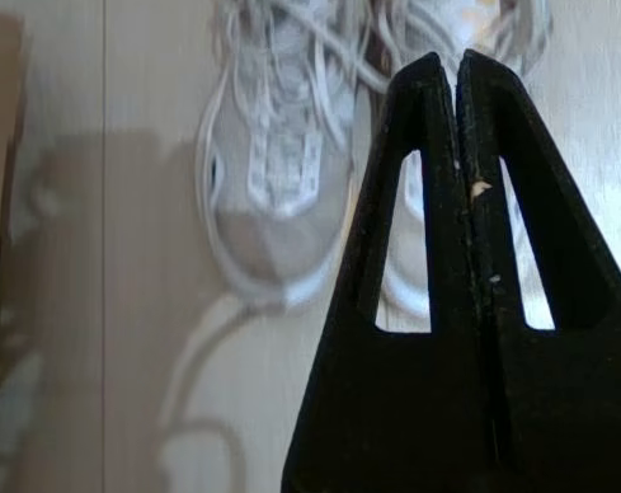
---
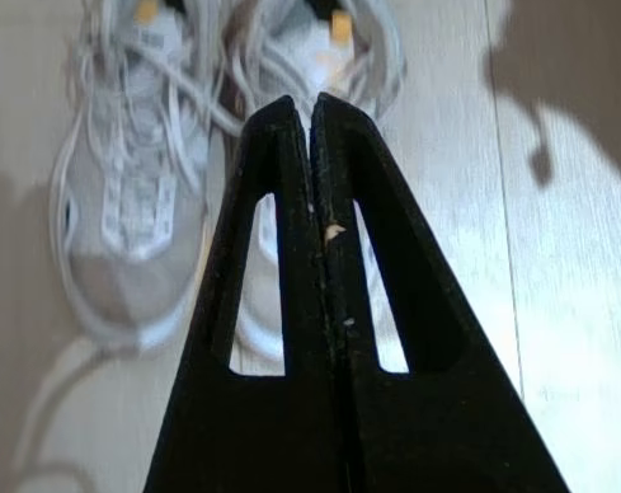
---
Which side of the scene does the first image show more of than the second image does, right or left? Left.
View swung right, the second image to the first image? No.
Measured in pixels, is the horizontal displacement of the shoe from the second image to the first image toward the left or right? Right.
